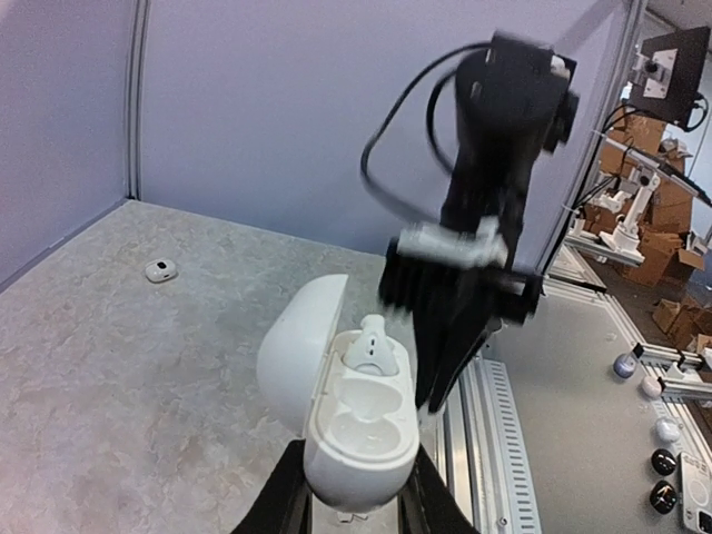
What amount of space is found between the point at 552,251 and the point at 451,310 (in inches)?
28.41

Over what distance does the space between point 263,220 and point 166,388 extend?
0.520 m

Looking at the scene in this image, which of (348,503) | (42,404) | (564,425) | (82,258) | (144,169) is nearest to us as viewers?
(348,503)

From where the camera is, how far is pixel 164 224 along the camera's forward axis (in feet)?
2.394

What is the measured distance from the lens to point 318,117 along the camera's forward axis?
73.4 cm

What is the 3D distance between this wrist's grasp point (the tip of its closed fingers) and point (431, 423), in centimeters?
39.8

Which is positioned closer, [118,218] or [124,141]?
[118,218]

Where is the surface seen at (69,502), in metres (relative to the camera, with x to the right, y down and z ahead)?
(-0.277, 0.235, 0.246)

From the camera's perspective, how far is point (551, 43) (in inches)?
23.67

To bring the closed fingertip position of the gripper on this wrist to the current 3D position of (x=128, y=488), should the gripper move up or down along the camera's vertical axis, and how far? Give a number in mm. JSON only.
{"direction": "down", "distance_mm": 173}

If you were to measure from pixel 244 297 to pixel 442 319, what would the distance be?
17.28 inches

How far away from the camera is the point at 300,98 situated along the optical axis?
2.356 ft

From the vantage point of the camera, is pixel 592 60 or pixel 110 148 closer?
pixel 592 60

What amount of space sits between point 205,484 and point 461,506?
0.273 metres

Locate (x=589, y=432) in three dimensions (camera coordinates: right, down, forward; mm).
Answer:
(359, 259, 460)

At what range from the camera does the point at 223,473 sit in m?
0.333

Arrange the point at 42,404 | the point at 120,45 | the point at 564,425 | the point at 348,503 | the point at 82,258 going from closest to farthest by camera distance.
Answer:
the point at 348,503, the point at 42,404, the point at 564,425, the point at 82,258, the point at 120,45

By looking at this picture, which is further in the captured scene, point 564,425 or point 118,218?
point 118,218

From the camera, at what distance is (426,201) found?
0.797m

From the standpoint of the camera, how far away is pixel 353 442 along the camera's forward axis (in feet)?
0.229

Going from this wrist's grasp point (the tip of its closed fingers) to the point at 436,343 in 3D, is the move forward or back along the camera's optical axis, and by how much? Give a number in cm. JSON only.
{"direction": "forward", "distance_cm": 12.7}

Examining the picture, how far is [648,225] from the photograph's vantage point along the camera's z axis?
311.3 cm

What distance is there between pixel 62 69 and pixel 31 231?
307 mm

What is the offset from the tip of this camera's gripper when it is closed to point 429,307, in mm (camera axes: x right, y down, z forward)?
(44, -26, 120)

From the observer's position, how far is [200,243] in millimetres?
700

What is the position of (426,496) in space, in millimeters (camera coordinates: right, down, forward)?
(15, 48, 66)
